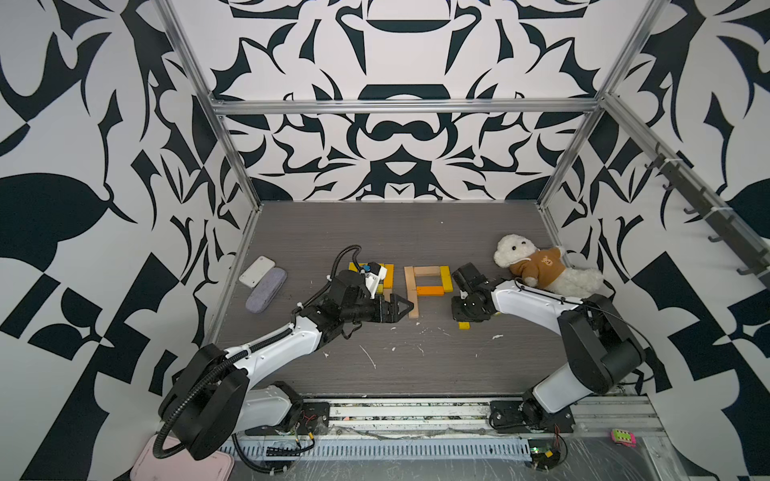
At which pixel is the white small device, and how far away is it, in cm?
(253, 276), 98.6 cm
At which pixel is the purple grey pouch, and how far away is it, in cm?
(261, 296), 93.4 cm
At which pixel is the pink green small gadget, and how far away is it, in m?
(623, 437), 0.708 m
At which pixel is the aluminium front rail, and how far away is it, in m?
(640, 414), 0.781 m
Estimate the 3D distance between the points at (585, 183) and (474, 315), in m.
0.637
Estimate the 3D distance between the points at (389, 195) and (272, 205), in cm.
48.3
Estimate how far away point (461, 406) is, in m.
0.788
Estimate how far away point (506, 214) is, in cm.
125.0
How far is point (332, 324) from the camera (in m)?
0.626
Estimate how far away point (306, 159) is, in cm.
112.3
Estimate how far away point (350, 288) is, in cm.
64.9
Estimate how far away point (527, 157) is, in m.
1.124
